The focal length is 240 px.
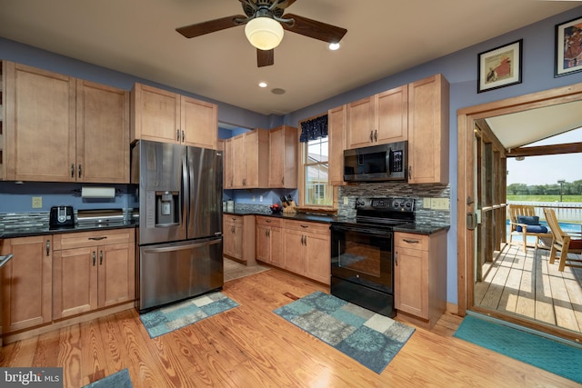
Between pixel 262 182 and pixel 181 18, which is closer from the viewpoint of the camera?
pixel 181 18

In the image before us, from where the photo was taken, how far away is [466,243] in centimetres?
248

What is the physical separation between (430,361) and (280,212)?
2.94 metres

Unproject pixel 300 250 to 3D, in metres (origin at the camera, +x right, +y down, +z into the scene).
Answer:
(0.13, 0.79, 3.37)

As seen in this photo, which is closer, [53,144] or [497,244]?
[53,144]

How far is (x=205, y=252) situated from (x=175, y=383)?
146 cm

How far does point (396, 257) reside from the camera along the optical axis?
2373 mm

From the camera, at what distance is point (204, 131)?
10.2 ft

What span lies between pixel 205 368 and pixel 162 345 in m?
0.49

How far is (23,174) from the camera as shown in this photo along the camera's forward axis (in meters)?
2.24

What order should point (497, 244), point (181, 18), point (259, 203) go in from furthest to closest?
point (259, 203) → point (497, 244) → point (181, 18)

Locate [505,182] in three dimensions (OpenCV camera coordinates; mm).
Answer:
(2633, -145, 2943)

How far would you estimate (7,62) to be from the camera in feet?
7.09

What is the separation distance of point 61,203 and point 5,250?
0.74 metres

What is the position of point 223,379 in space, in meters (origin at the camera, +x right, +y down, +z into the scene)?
(-0.46, 1.26, 1.62)

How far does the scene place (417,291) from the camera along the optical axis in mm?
2240

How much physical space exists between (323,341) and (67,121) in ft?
10.7

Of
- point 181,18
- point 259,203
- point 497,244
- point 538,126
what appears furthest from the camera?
point 259,203

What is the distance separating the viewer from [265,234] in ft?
13.0

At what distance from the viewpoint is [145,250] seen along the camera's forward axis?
2.50 m

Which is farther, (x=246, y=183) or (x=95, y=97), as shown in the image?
(x=246, y=183)

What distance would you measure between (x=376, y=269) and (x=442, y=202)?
1.05 metres

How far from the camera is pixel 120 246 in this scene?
2.49 metres
